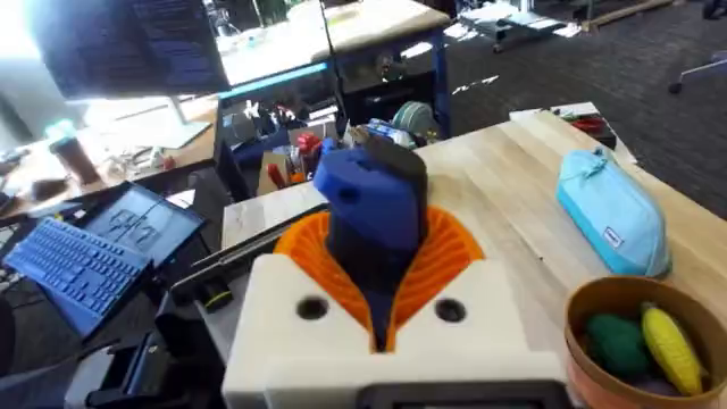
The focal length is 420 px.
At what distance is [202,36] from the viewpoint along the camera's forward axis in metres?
1.41

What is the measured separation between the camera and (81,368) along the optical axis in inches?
14.03

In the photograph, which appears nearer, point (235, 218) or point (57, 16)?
point (235, 218)

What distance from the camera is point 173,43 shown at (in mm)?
1426

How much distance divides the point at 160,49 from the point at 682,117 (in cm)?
340.4

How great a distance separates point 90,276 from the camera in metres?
0.82

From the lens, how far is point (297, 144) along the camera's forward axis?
1.59m

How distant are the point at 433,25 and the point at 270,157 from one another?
228.8 cm

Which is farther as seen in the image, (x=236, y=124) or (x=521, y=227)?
(x=236, y=124)

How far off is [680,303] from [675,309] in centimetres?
1.0

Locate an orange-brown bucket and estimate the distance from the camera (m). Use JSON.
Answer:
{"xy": [634, 340], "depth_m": 0.467}

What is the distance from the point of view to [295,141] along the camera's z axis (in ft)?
5.34

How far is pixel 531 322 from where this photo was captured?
0.59 metres

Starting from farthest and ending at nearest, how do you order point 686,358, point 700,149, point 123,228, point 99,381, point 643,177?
point 700,149 → point 123,228 → point 643,177 → point 686,358 → point 99,381

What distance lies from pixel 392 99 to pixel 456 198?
8.978ft

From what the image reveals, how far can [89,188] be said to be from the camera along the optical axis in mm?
1613

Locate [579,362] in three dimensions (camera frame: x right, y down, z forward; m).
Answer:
(0.224, 0.175, 0.440)

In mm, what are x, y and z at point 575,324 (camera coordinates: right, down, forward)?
(250, 152, 502)
